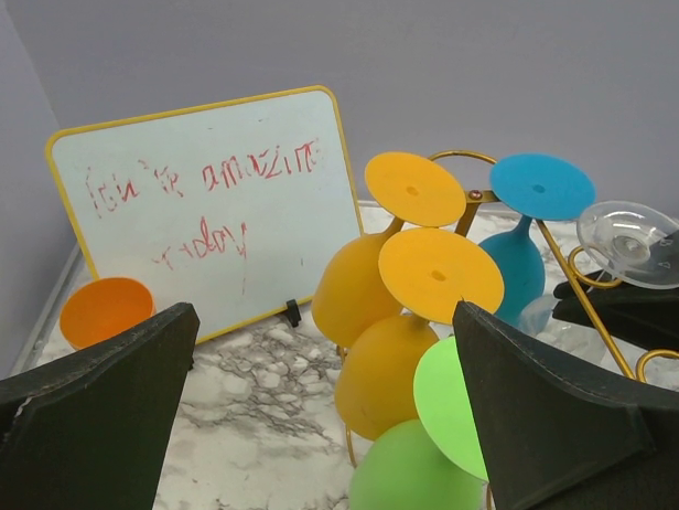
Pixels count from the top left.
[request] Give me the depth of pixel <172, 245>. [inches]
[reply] 20.6 in, roughly.
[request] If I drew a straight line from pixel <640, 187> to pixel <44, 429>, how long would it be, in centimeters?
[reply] Approximately 97.5 cm.
